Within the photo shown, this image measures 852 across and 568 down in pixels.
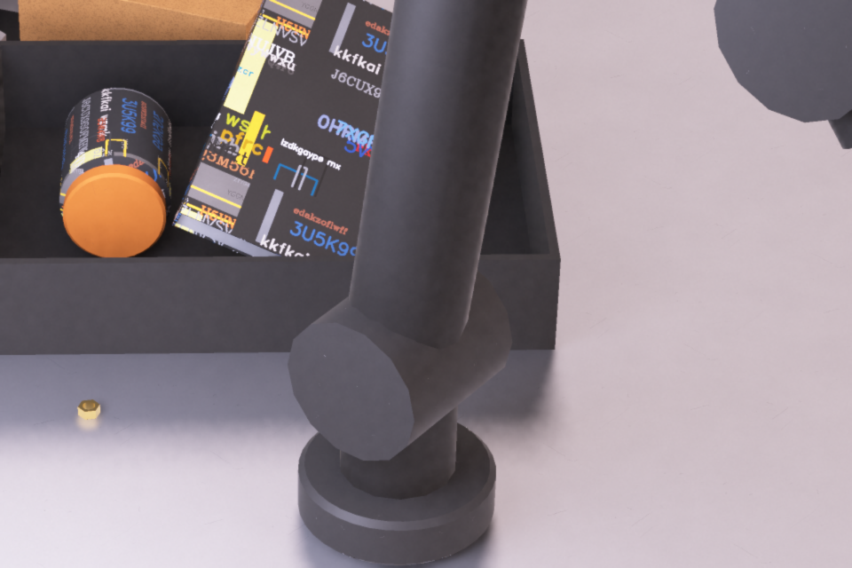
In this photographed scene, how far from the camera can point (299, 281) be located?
207.8 cm

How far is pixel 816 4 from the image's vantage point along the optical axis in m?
1.55

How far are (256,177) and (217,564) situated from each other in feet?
1.09

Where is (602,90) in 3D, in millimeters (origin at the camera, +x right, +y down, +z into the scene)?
(139, -152, 2414)

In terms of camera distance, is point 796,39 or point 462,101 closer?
point 796,39

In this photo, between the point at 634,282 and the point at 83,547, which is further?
the point at 634,282

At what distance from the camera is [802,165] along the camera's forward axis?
2.33 m

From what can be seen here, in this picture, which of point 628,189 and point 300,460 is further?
point 628,189

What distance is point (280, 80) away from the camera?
2.17m

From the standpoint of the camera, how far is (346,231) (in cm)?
214.3

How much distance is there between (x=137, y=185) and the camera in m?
2.15

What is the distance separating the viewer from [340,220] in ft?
7.04

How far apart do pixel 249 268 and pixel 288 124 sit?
0.14 meters

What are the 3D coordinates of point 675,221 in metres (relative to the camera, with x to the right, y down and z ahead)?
(0.184, -0.046, 2.261)

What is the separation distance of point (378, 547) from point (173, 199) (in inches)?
17.45

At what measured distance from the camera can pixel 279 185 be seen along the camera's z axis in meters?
2.14

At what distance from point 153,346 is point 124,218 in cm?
11.3
